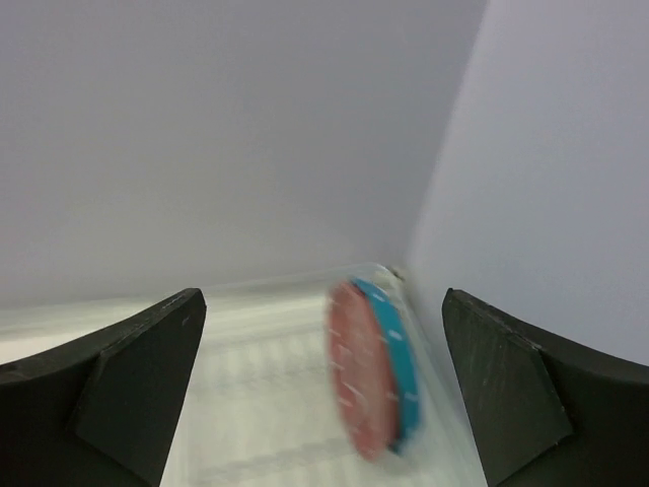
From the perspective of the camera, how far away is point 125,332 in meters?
0.099

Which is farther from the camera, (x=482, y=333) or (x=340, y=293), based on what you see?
(x=340, y=293)

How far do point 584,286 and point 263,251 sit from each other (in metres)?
0.420

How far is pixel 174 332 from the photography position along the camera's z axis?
0.401ft

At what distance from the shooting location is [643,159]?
26.6 cm

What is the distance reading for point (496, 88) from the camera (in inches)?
15.33

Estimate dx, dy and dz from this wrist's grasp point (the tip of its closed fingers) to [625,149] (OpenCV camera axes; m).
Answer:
(0.213, -0.085, 0.127)

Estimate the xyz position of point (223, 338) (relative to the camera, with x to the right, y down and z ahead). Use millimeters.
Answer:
(-136, 135, 557)

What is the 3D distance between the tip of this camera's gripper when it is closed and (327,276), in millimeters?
501

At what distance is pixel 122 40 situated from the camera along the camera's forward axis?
0.349 m

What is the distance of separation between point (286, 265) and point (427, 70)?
0.353m

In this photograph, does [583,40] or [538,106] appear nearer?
[583,40]

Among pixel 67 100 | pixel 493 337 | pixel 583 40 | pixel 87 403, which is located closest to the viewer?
pixel 87 403

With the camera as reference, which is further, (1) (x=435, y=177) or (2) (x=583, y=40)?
(1) (x=435, y=177)

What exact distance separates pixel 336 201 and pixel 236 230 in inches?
5.78

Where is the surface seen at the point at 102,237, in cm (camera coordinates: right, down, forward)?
(-28.3, -0.5, 51.4)

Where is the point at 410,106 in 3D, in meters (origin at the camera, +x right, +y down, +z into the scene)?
(0.107, -0.163, 0.479)

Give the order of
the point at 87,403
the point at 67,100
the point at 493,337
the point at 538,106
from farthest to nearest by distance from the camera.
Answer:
the point at 67,100
the point at 538,106
the point at 493,337
the point at 87,403

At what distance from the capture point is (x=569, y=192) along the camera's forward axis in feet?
1.069

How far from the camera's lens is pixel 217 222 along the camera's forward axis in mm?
544

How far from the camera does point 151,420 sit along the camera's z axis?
0.106 meters

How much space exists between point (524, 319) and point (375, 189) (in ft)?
0.868

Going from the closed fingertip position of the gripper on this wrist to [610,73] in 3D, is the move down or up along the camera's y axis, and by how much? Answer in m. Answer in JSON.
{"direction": "up", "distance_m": 0.140}

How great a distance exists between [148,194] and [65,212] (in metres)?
0.099

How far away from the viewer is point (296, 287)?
0.628 meters

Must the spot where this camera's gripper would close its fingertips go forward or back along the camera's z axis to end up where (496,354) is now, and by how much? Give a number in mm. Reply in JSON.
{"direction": "back", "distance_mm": 49}

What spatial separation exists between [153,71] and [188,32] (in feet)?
0.165
